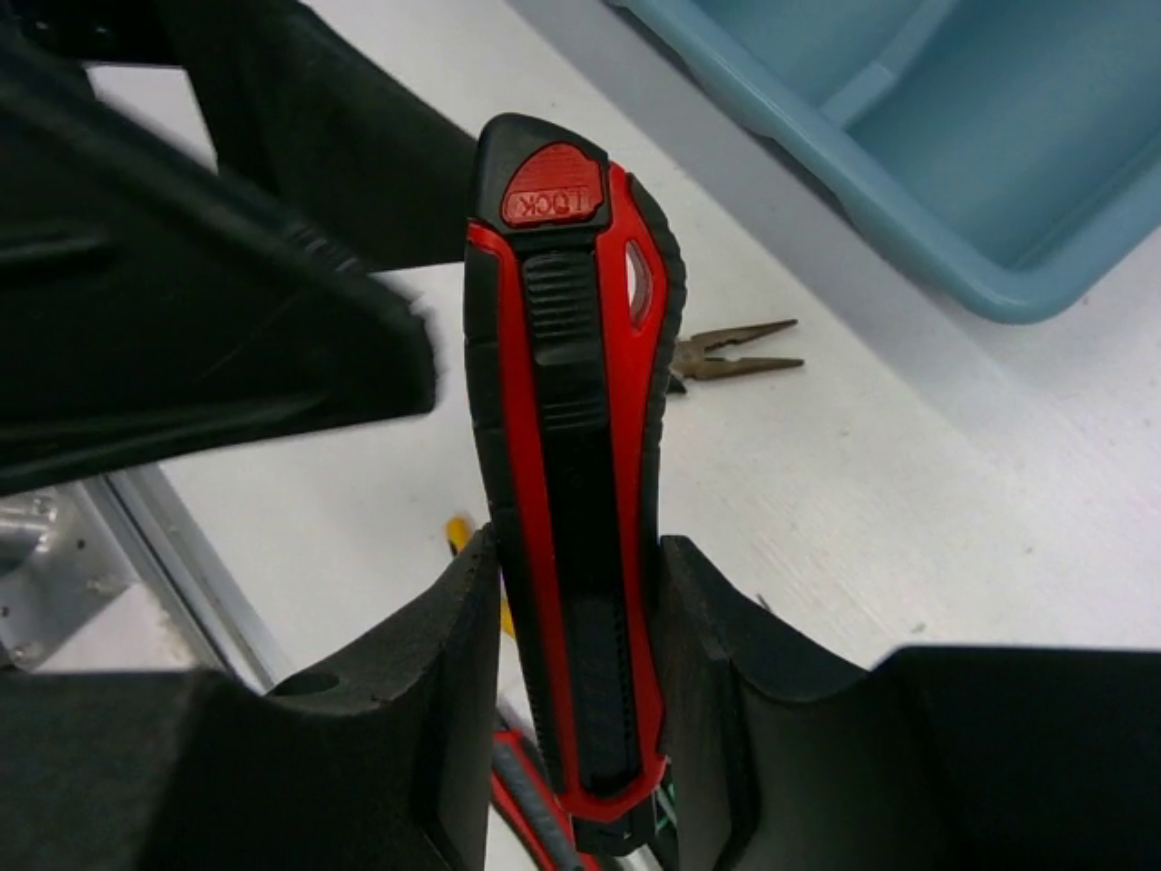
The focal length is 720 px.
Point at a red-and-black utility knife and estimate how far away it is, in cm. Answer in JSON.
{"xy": [572, 456], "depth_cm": 12.7}
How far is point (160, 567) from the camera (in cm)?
41.3
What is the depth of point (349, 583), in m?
0.39
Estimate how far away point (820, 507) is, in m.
0.36
